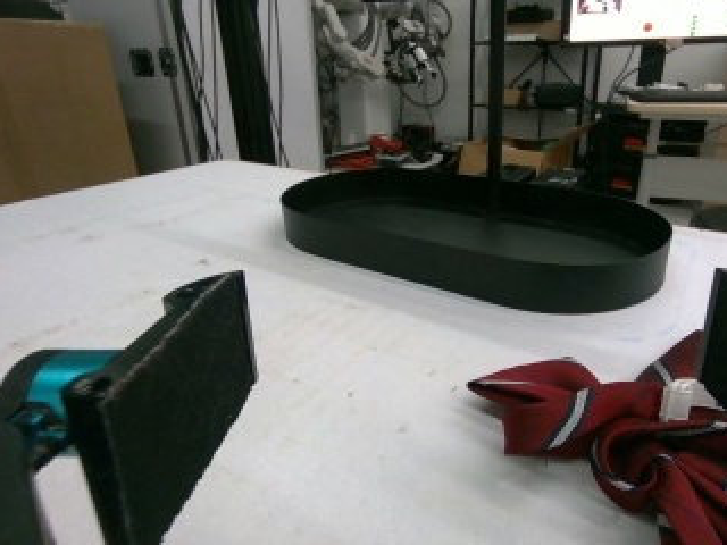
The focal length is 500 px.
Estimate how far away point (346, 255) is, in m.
0.336
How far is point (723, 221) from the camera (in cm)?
108.5
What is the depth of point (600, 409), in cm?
15.9
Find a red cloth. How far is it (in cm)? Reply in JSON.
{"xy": [684, 468], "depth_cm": 15.1}
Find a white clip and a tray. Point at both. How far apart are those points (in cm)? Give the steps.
White clip: at (684, 391), depth ≈ 17.0 cm
Tray: at (557, 250), depth ≈ 35.4 cm
Difference in the image plane ≈ 5.7 cm
Depth difference = 35.4 − 17.0 = 18.4 cm
Distance = √(difference in the image plane² + depth difference²) = √(5.7² + 18.4²) = 19.3 cm
